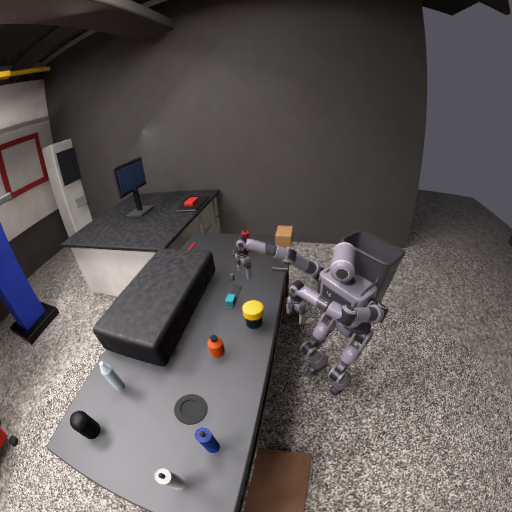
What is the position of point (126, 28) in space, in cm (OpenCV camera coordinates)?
(-171.6, -301.4, 205.2)

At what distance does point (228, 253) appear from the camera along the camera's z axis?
7.781 ft

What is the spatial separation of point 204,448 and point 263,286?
4.077 ft

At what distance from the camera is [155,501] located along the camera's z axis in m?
0.665

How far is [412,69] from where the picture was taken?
7.566 ft

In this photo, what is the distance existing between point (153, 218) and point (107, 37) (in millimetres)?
3495

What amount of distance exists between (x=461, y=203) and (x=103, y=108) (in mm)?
9123

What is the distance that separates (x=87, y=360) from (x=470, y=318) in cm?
463.4

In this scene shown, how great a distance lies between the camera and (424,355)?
206.0 centimetres

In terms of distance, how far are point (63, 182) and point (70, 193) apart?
0.317m

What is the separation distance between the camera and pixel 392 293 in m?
2.910

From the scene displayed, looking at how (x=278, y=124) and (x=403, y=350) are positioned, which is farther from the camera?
(x=278, y=124)

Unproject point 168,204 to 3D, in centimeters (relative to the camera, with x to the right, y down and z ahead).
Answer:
(-128.8, -75.8, 351.4)

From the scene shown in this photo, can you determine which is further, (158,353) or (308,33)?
(308,33)

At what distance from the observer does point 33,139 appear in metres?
3.297

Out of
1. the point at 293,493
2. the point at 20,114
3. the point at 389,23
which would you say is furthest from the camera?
the point at 20,114

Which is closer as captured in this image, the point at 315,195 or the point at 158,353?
the point at 158,353

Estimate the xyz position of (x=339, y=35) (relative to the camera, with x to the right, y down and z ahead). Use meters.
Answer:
(1.104, -2.914, 2.306)

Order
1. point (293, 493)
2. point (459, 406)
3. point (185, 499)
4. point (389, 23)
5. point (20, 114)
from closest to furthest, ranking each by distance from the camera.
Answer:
point (185, 499) < point (293, 493) < point (459, 406) < point (389, 23) < point (20, 114)

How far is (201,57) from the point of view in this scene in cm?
278.6

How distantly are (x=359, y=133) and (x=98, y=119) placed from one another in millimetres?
4408

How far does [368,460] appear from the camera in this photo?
4.383 ft

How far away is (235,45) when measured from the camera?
2632mm
